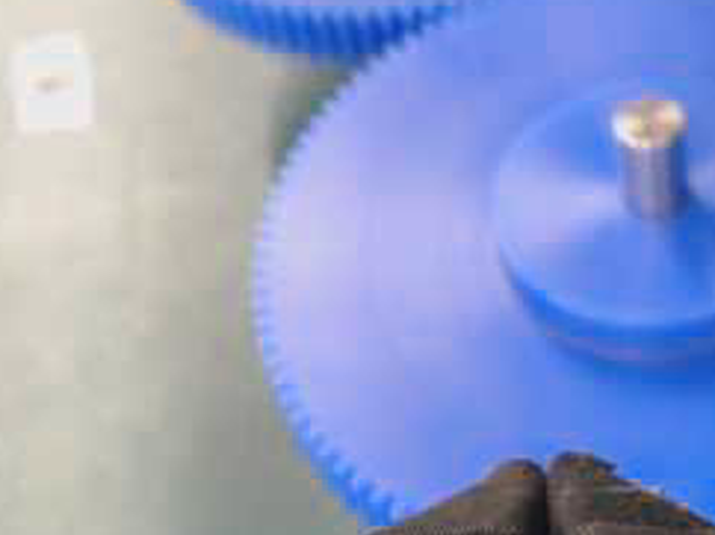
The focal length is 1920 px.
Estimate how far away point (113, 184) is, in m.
0.438
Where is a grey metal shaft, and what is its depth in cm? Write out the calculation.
Pixel: (648, 122)
Endpoints: (647, 95), (652, 217)
Apparent size = sqrt((652 - 647)^2 + (217 - 95)^2) = 122 px
Actual size ≈ 2.1 cm
Distance from the camera = focal length * actual size / apparent size = 1920 * 2.1 / 122 = 33.0 cm
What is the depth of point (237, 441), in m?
0.392
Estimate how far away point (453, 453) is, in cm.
32.3
